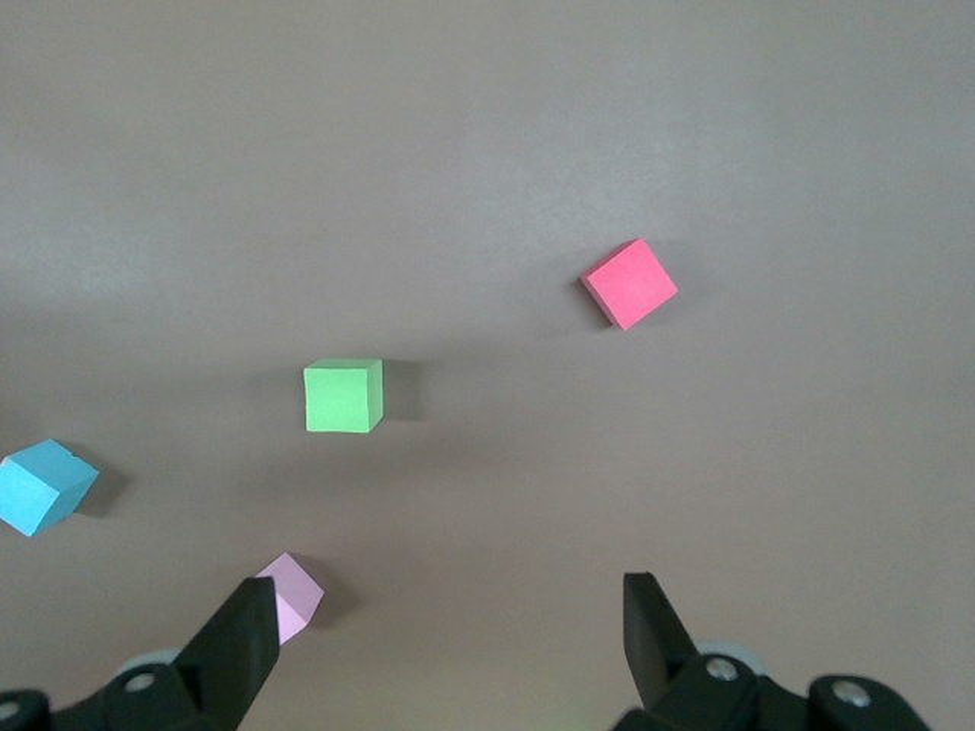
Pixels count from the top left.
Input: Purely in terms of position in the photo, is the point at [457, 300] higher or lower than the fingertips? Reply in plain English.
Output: In the photo, the point at [457, 300] appears higher than the fingertips.
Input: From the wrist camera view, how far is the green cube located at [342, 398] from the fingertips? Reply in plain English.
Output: I'd put it at 39.9 centimetres.
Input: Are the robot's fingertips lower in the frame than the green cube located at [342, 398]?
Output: Yes.
